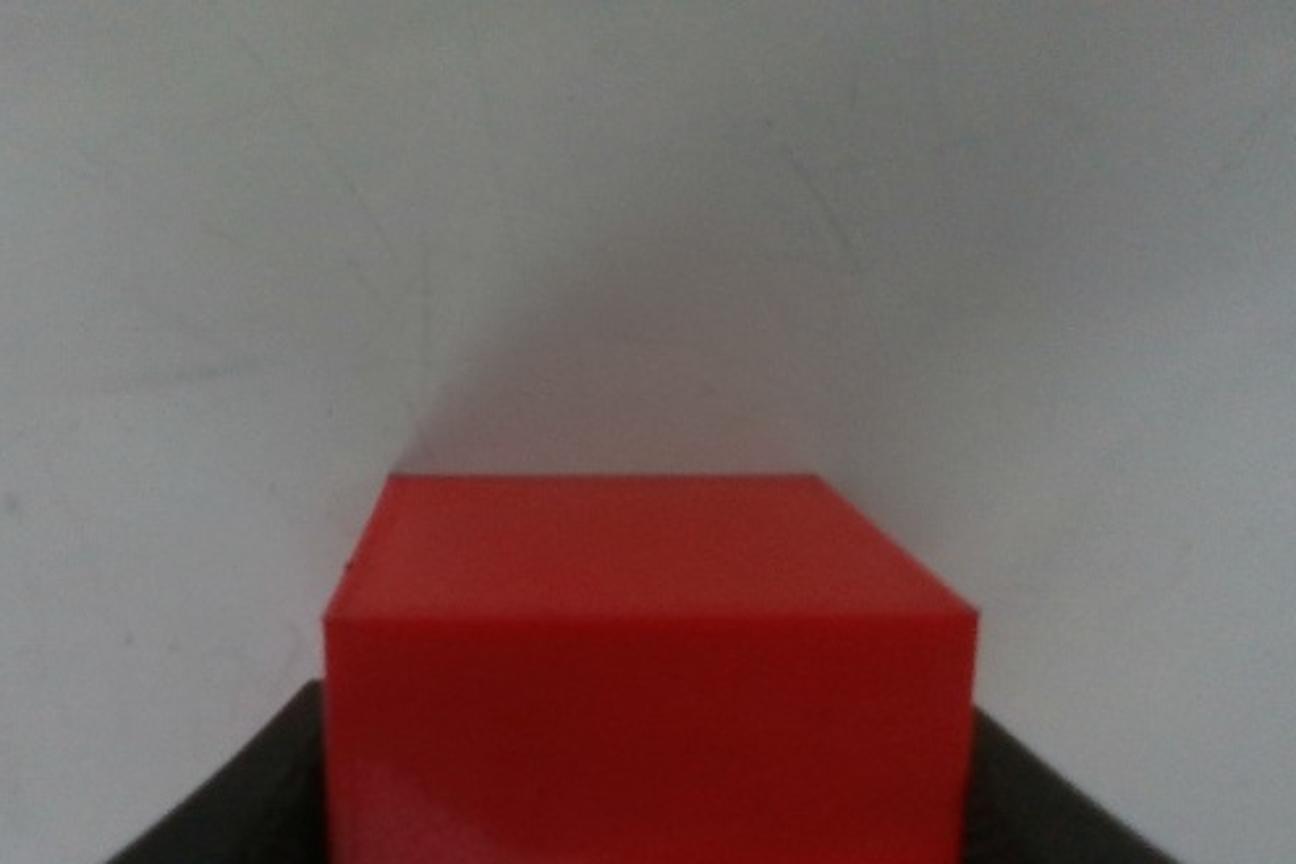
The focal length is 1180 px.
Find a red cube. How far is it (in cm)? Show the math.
Position in the image: (648, 658)
Endpoints: (325, 709), (970, 709)
Apparent size = 970 - 325 = 645 px
Physical size ≈ 5.1 cm
Distance = focal length × physical size / apparent size = 1180 × 5.1 / 645 = 9.3 cm
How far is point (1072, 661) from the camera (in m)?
0.14
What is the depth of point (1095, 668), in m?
0.14
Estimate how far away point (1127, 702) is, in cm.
14.5
